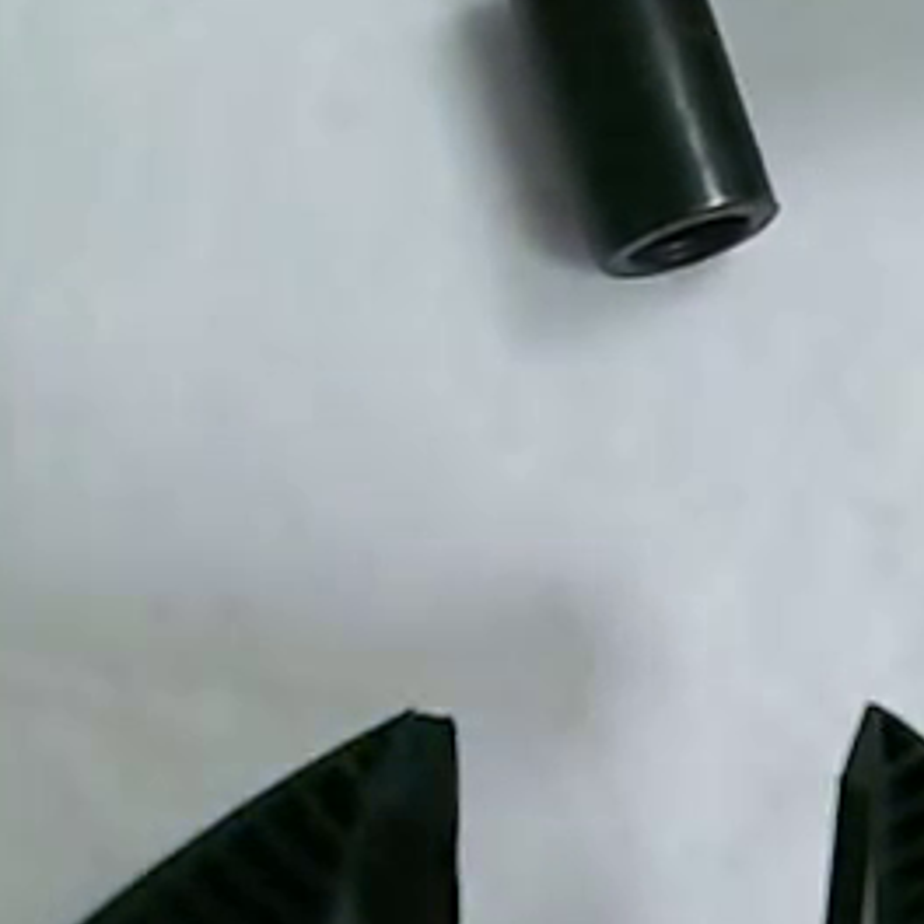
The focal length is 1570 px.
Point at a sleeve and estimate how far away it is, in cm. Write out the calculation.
Pixel: (635, 71)
Edges: (551, 97), (723, 39)
Size in pixels = sqrt((723 - 551)^2 + (97 - 39)^2) = 182 px
True size ≈ 1.8 cm
Distance = focal length * true size / size in pixels = 1570 * 1.8 / 182 = 15.5 cm
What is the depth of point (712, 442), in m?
0.167
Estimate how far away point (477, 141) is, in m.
0.173
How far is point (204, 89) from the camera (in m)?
0.175
